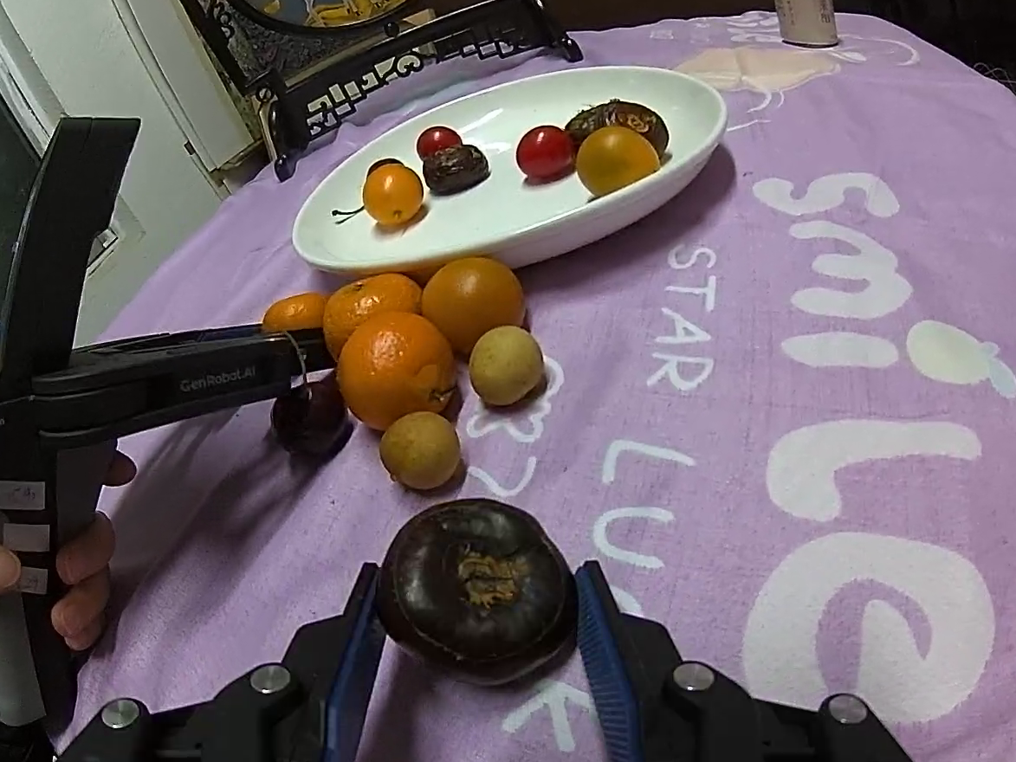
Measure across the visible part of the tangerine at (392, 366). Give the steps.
True span: about 3.9 cm
Edge pixels: (339, 385), (450, 347)
Apparent span = sqrt((450 - 339)^2 + (385 - 347)^2) = 117 px
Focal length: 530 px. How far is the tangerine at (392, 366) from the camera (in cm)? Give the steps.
Distance from the camera = focal length * true span / apparent span = 530 * 3.9 / 117 = 17.7 cm
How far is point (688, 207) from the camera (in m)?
0.219
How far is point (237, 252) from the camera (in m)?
0.403
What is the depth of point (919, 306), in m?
0.136
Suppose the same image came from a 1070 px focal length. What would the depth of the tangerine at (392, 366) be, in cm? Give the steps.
Distance from the camera = focal length * true span / apparent span = 1070 * 3.9 / 117 = 35.7 cm
